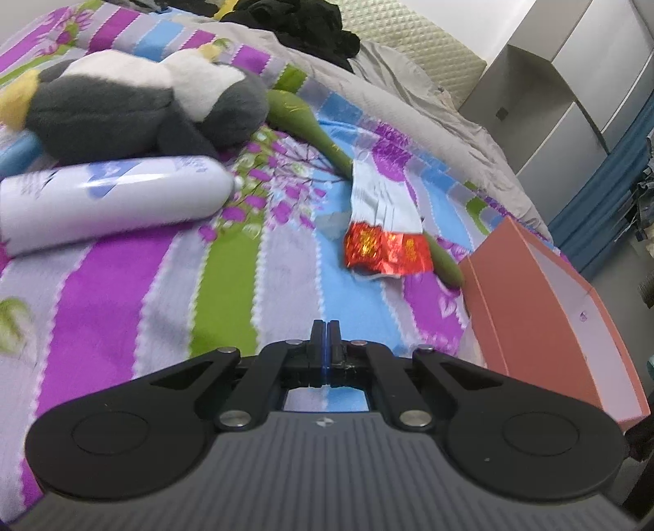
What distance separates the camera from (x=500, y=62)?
5.068 feet

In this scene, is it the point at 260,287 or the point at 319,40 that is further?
the point at 319,40

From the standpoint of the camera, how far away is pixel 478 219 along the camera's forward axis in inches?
25.16

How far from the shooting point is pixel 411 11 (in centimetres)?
134.6

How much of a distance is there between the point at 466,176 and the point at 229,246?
613 mm

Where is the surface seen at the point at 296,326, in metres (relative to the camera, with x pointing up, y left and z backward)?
(-0.056, 0.024, -0.237)

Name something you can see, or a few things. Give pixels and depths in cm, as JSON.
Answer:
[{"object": "white cabinet", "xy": [551, 94], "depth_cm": 145.0}, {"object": "pink box", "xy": [543, 311], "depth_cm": 26.1}, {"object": "white bottle", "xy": [110, 200], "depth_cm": 18.4}, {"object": "green plush stem", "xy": [306, 122], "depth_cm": 46.4}]

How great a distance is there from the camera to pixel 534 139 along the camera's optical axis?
63.23 inches

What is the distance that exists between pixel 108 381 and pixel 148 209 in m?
0.137

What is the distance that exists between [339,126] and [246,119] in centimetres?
26.2

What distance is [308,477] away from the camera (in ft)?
0.141

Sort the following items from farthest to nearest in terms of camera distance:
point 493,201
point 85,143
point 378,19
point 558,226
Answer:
point 558,226 → point 378,19 → point 493,201 → point 85,143

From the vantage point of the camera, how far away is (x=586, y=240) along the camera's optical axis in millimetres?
1714

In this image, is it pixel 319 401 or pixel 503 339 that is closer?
pixel 319 401

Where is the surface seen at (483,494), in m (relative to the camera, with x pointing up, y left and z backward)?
(-0.041, -0.027, -0.035)

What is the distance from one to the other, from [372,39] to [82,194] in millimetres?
1861

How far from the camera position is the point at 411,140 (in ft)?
1.984

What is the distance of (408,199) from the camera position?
1.361 feet
